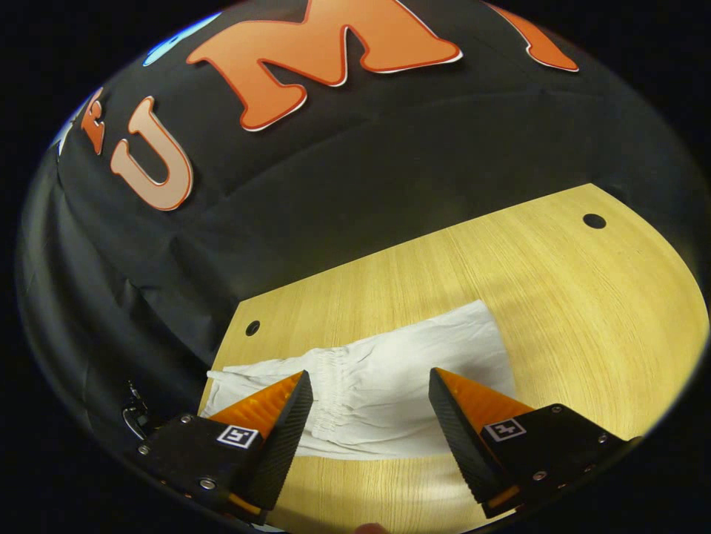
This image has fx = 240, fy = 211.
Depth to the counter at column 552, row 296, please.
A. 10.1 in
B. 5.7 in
A
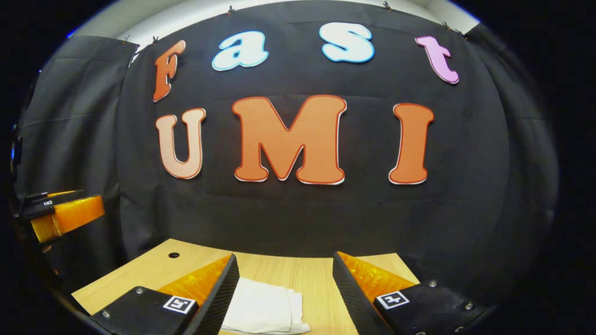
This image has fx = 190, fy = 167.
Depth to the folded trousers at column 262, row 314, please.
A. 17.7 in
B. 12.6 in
B
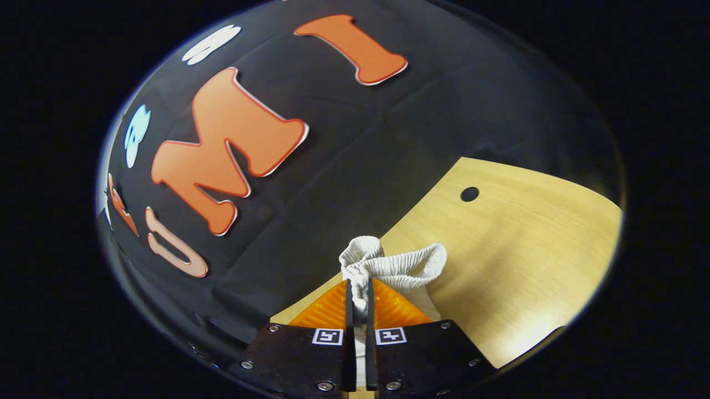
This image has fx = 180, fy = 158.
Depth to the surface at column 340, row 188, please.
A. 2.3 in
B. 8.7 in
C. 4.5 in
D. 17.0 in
D
